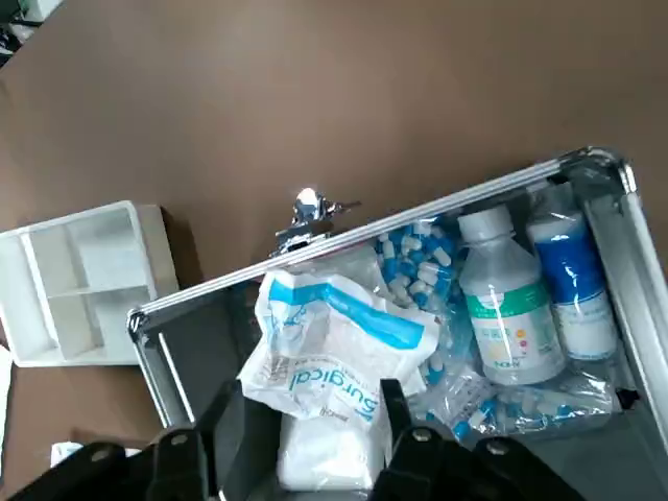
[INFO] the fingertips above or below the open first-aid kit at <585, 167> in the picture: below
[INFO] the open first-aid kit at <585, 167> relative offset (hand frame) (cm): right by 9.3, up by 8.5, back by 1.0
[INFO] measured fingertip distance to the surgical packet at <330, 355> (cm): 5.7
